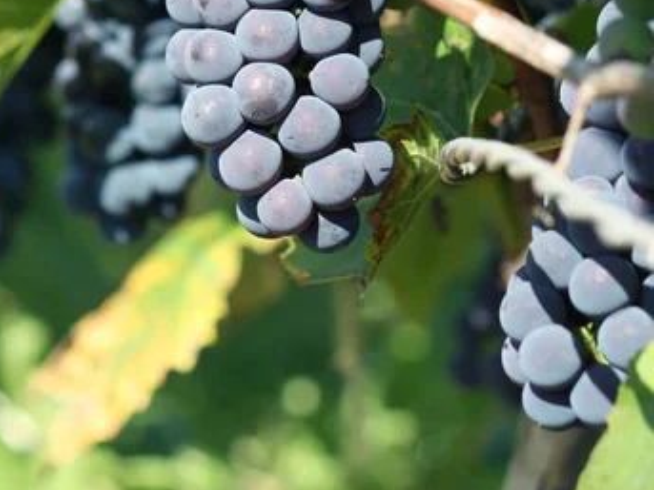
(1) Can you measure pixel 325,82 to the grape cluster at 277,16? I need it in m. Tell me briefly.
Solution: A string stretched from pixel 325,82 to the grape cluster at 277,16 would measure 0.019 m.
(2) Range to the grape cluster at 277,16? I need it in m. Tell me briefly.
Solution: The grape cluster at 277,16 is at a depth of 0.517 m.
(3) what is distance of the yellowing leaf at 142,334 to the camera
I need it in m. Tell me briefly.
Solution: The distance from the camera to the yellowing leaf at 142,334 is 0.788 m.
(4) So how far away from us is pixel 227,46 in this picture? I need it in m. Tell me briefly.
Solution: Measured from the camera, pixel 227,46 is 0.520 m away.
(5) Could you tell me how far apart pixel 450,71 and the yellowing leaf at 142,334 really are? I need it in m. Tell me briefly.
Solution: The distance from pixel 450,71 to the yellowing leaf at 142,334 is 0.260 m.
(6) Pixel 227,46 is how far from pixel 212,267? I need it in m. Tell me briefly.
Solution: Taking depth into account, pixel 212,267 and pixel 227,46 are 0.285 m apart.
